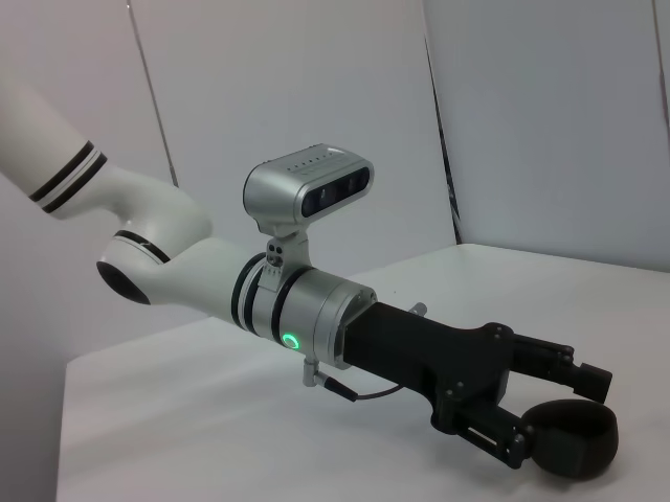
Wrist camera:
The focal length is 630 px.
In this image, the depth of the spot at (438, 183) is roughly 99 cm.
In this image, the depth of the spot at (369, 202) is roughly 94 cm.
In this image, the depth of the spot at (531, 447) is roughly 35 cm.
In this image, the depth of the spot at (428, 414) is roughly 47 cm.
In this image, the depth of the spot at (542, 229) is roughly 84 cm.
